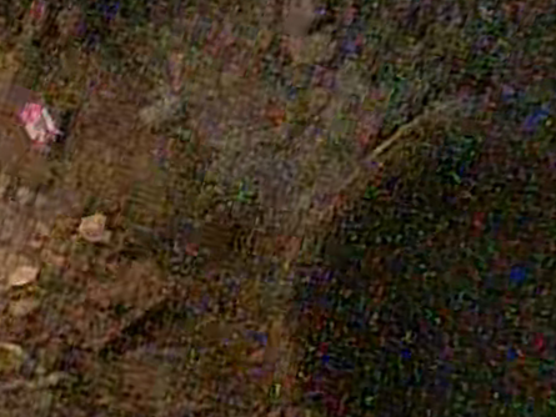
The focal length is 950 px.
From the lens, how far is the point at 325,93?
0.840 m

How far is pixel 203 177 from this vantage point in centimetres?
81.4

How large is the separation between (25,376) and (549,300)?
386mm

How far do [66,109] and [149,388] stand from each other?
26.7 cm

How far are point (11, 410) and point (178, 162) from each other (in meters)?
0.254

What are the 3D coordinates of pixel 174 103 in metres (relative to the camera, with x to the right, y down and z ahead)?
(-0.093, -0.095, 0.846)

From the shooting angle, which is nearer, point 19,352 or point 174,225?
point 19,352

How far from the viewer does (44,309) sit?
0.739m

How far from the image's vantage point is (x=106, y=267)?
0.766m

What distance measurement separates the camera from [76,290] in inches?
29.64

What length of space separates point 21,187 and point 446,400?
378mm

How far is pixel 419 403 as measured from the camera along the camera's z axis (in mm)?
711

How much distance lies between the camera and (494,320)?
28.27 inches

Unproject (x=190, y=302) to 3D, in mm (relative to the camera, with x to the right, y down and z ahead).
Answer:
(-70, 75, 763)

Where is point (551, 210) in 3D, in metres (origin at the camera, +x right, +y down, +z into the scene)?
(0.198, 0.000, 0.728)

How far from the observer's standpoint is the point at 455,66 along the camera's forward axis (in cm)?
82.4

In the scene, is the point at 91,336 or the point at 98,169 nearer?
the point at 91,336

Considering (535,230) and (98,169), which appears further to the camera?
(98,169)

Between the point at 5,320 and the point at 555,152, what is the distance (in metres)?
0.437

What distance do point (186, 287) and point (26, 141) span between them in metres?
0.197

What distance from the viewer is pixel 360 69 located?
33.20 inches
